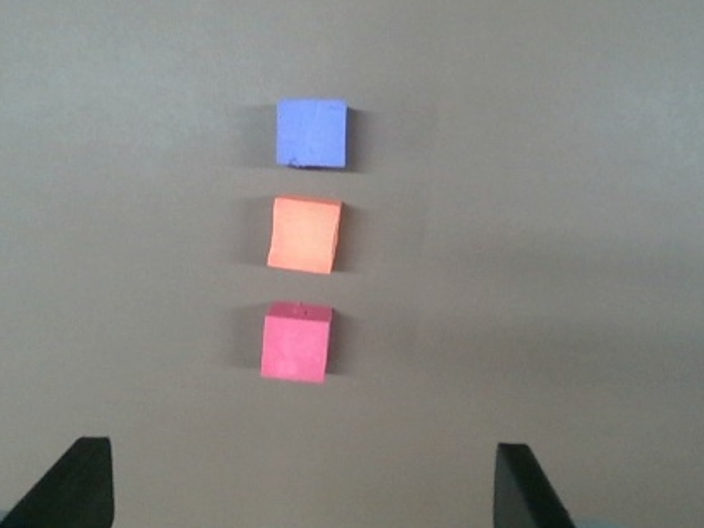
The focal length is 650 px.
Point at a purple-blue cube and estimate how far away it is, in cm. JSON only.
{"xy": [312, 126], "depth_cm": 58.0}
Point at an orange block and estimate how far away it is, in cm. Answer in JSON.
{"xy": [304, 223], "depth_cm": 58.9}
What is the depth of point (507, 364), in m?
0.66
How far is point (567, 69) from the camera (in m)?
0.63
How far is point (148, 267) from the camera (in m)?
0.66
